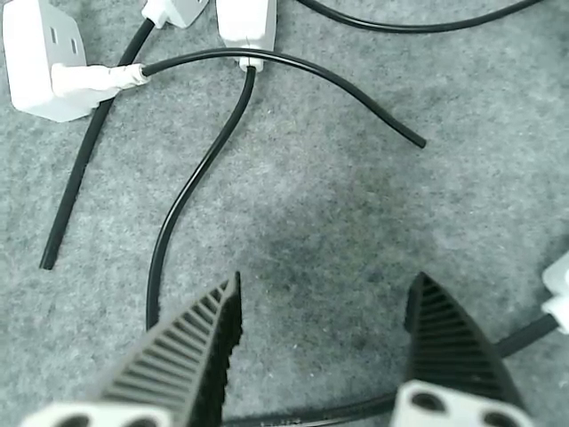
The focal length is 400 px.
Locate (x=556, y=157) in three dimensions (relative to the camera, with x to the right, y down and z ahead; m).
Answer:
(0.109, -0.023, 0.159)

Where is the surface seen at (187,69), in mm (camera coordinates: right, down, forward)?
(-47, -71, 197)

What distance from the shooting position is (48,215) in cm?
18.8

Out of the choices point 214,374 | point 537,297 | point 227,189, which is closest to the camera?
point 214,374

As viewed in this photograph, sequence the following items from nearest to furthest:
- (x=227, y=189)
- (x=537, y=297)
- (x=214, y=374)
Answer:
(x=214, y=374) < (x=537, y=297) < (x=227, y=189)

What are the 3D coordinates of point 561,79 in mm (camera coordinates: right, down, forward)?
(117, -57, 167)

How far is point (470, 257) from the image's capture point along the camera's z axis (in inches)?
6.11

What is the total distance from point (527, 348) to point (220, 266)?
12.0cm

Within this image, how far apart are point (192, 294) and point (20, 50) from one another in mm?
127

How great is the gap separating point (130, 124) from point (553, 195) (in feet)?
0.611

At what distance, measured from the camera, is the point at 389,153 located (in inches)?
6.71

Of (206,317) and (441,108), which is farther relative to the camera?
(441,108)

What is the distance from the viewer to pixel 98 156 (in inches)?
7.57

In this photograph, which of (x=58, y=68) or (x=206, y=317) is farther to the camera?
(x=58, y=68)

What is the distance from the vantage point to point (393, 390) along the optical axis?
147 mm

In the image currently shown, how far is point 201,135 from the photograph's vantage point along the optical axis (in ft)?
0.609

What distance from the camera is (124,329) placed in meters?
0.169

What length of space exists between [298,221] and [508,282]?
83 millimetres

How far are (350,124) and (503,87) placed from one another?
0.065m

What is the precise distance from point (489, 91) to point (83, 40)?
202mm

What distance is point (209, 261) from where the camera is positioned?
0.560 ft

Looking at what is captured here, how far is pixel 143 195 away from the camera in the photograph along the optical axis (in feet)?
0.600

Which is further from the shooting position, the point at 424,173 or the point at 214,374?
the point at 424,173
